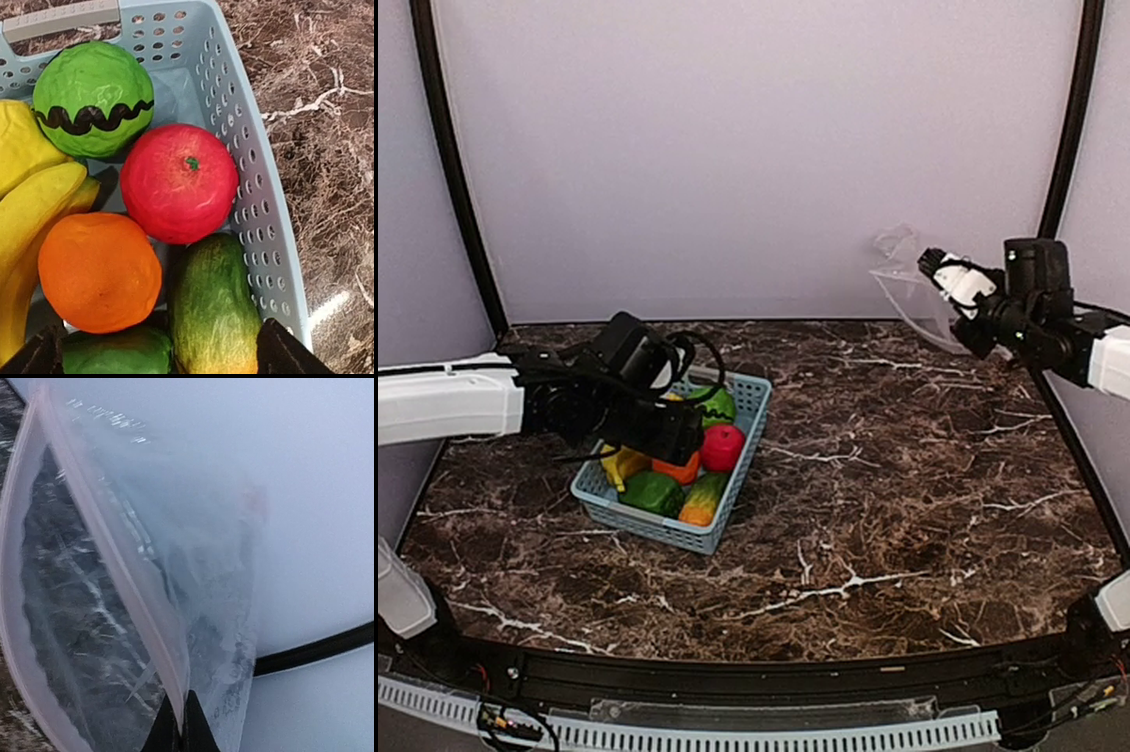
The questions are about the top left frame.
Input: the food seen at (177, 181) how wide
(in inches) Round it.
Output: 3 inches
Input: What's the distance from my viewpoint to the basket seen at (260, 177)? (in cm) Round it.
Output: 18 centimeters
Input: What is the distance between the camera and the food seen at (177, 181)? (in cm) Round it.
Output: 17 centimeters
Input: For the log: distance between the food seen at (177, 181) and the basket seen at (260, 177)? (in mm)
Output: 48 millimeters
